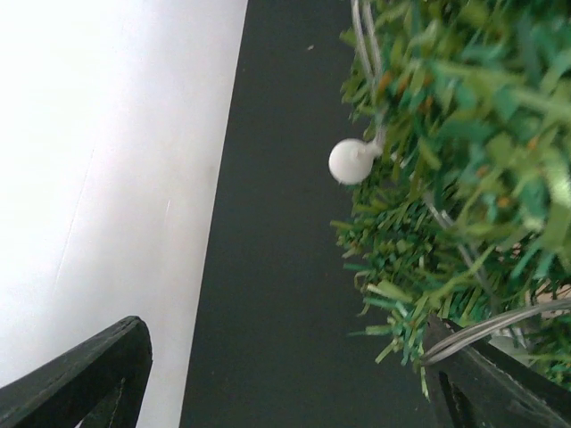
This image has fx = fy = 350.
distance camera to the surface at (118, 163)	391 millimetres
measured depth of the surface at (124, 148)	400 millimetres
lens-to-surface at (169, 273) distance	441 millimetres
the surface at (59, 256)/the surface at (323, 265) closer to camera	The surface at (59, 256)
